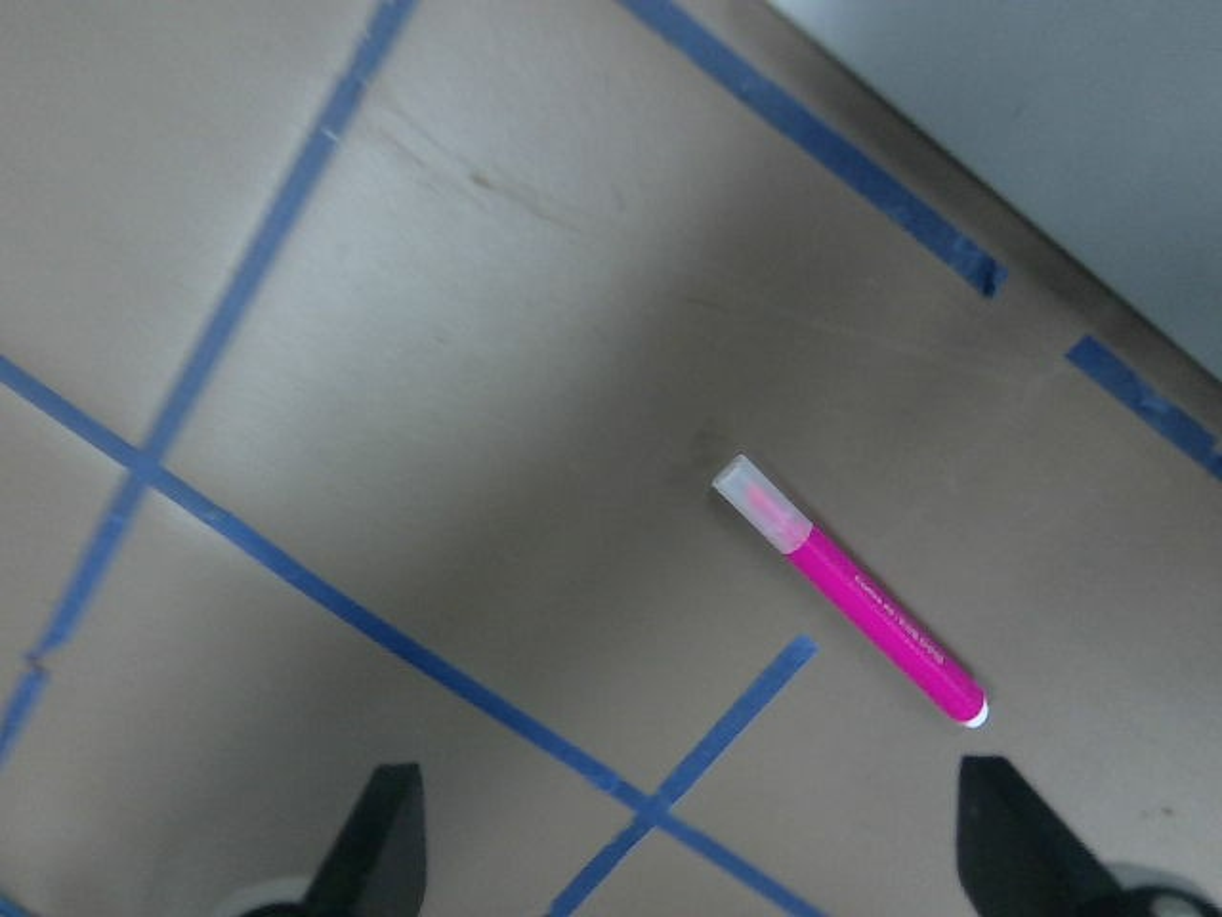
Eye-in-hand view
- Okay, and how long is the pen in mm? Digits only.
= 137
- Width of the pen please. (Unit: mm) Digits only.
= 17
